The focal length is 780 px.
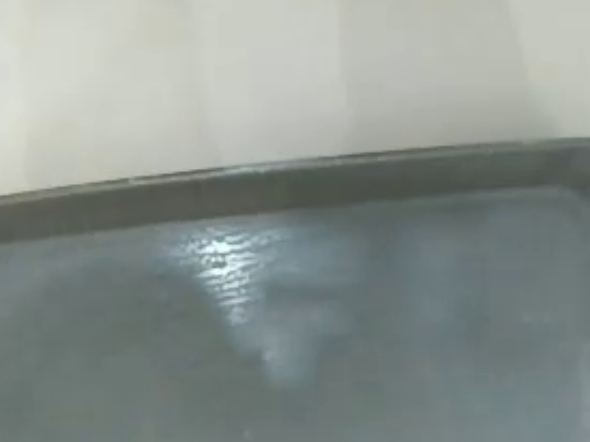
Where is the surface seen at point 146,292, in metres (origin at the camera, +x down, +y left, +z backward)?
(0.029, 0.063, -0.323)

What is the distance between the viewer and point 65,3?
32.6 centimetres

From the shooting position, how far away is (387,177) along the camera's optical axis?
1.013 feet

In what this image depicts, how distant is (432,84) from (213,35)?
3.77 inches

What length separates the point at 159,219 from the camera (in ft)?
1.054

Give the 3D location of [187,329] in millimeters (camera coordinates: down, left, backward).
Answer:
(45, 46, -324)

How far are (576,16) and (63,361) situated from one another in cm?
27.3

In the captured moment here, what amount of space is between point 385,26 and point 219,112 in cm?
7.9

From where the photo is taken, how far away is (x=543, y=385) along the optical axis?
12.81 inches

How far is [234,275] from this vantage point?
32.4 cm

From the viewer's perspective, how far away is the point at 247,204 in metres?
0.317

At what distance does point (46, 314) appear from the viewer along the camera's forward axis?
12.72 inches

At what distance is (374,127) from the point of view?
327 millimetres

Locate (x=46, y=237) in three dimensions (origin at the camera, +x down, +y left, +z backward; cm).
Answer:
(0.5, 10.6, -32.1)

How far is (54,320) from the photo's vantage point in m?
0.323

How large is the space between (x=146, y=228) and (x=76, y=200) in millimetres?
34

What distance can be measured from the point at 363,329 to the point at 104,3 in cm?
18.1

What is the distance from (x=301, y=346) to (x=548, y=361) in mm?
109
